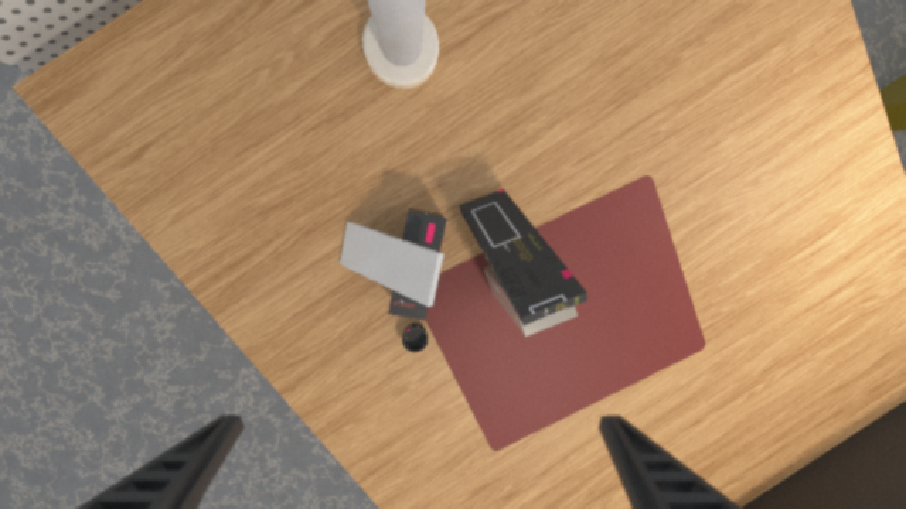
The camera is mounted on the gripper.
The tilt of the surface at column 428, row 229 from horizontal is 0°.
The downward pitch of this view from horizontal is 78°.
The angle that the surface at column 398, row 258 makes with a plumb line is 44°.
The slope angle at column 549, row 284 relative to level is 61°.
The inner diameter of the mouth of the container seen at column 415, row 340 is 1.3 inches.
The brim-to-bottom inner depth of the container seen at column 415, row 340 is 0.6 inches.
